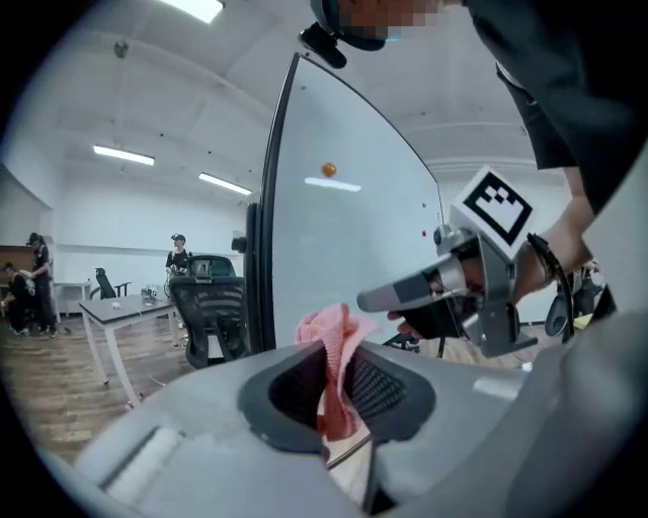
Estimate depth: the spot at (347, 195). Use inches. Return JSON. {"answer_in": 14.9}
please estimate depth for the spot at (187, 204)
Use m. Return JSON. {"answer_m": 2.825}
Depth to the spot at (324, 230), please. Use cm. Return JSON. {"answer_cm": 32.7}
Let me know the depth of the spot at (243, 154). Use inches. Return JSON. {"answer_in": 98.9}
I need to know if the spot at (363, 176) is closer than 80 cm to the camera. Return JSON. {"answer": true}
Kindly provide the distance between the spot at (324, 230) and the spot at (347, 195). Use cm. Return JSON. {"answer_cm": 13.2}
